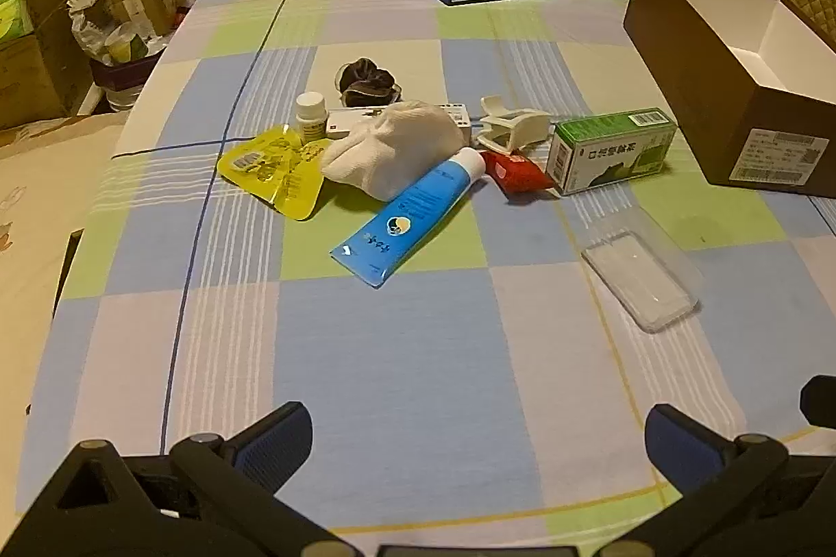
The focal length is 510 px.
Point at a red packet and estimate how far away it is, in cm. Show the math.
Position in the image: (516, 175)
Opposite edges: (487, 170), (551, 180)
Span in the image = sqrt((551 - 487)^2 + (180 - 170)^2) = 65 px
Physical span ≈ 5.4 cm
Depth = focal length * physical span / span in the image = 510 * 5.4 / 65 = 42.4 cm
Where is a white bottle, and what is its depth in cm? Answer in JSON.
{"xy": [310, 104], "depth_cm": 40.0}
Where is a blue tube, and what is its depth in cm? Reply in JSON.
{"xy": [386, 240], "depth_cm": 36.4}
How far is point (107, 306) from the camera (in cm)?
30.7
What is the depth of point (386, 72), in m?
0.458
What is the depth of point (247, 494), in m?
0.072
